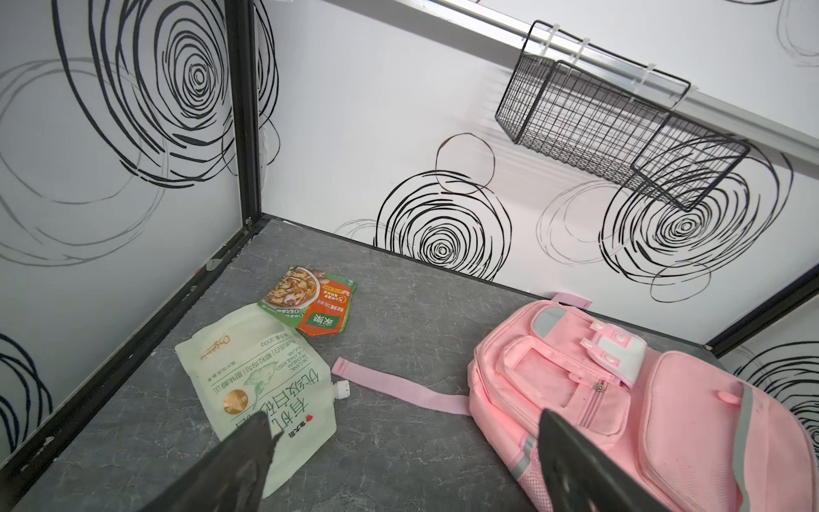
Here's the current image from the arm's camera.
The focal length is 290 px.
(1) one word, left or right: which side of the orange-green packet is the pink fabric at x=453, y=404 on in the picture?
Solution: right
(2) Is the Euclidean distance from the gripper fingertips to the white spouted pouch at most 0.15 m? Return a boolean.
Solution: false
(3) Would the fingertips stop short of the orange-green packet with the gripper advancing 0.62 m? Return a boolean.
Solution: false
